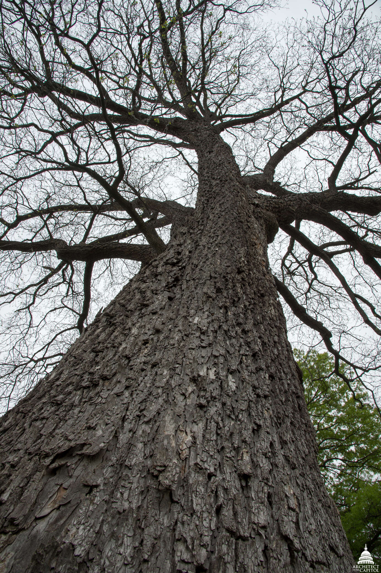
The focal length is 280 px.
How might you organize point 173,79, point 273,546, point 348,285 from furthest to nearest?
point 348,285 → point 173,79 → point 273,546

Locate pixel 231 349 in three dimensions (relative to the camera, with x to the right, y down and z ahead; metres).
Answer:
(0.20, 0.31, 1.39)

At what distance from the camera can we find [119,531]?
0.77 metres

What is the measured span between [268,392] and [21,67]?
349cm

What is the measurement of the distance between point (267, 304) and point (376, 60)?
4.93 m

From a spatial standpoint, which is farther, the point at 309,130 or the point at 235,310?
the point at 309,130

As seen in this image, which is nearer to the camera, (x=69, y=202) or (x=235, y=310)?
(x=235, y=310)

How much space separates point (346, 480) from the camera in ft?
24.0

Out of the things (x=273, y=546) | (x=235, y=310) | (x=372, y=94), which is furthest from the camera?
(x=372, y=94)

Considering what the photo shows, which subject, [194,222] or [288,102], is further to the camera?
[288,102]

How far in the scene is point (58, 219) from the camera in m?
4.17

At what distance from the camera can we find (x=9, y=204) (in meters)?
3.68

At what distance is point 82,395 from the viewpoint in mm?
1211

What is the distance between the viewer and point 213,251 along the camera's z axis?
6.62ft

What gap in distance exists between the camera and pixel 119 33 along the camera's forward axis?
2943mm

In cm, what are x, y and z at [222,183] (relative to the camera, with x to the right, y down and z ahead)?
(33, -106, 286)

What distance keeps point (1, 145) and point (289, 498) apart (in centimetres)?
413

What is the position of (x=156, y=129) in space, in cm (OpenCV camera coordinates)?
(-55, -256, 454)

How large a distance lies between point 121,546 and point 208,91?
6.03 meters

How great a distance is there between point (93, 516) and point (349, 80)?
536 cm

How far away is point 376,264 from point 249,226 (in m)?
2.66

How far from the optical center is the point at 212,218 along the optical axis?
2.39 metres

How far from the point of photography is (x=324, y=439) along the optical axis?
7.04 meters
